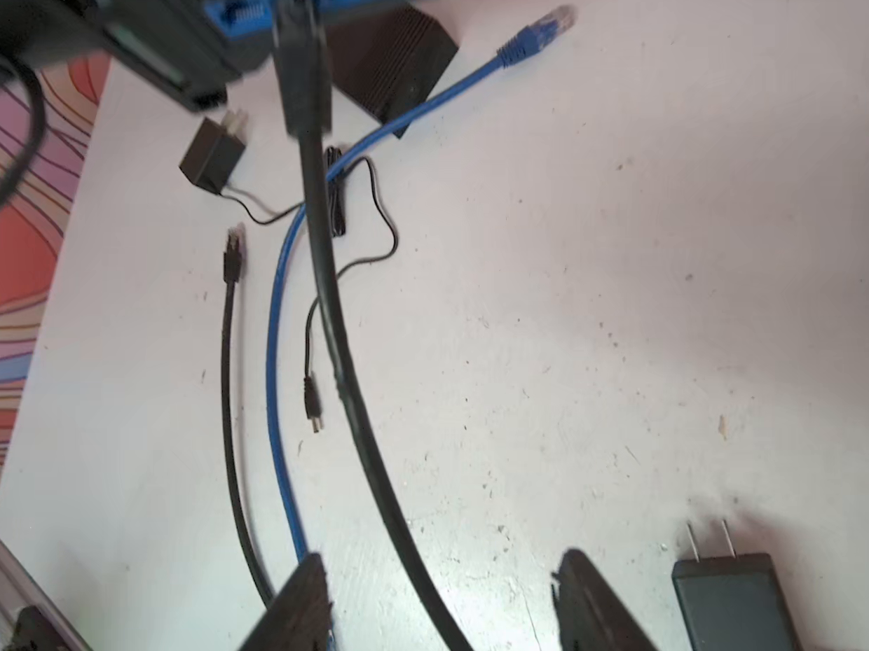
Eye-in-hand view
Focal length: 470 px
- Looking at this photo, which side of the larger adapter at (736, 624) holds the small adapter at (211, 159), right or left?
- left
- For the small adapter at (211, 159) to have a larger x coordinate than the larger adapter at (736, 624), which way must the x-axis increase across the image: right or left?
- left
- In top-left-origin pixel coordinates, would checking whether the y of the small adapter at (211, 159) exceeds the y of the larger adapter at (736, 624) return true?
- no
